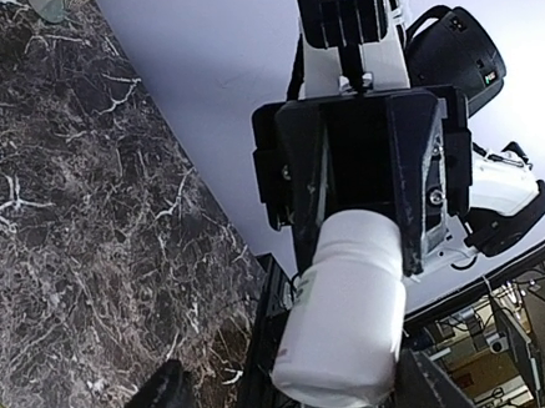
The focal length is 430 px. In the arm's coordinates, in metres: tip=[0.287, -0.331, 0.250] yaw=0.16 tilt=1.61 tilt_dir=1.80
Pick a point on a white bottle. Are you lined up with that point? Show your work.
White bottle: at (342, 336)
Where the gripper would land if lowered straight down: (296, 377)
Offset right in the picture ≈ -0.006 m, ignoring height (the point only appears right of the landing spot because of the viewpoint)
Offset up in the picture ≈ 0.000 m
Picture right, in the arm's axes = (cos(yaw), sin(yaw)) = (cos(0.16), sin(0.16)) = (0.987, 0.159)
Picture up, in the arm's axes = (-sin(yaw), cos(yaw)) = (-0.159, 0.987)
Move = offset right × picture right + offset up × picture up = -0.006 × (0.987, 0.159) + 0.000 × (-0.159, 0.987) = (-0.006, -0.001) m
Goal = tip + move = (0.287, -0.331) + (-0.006, -0.001) = (0.281, -0.332) m
Length of the move = √((-0.006)² + (-0.001)²) = 0.006 m
Lined up (within 0.02 m)? 0.006 < 0.02, so yes
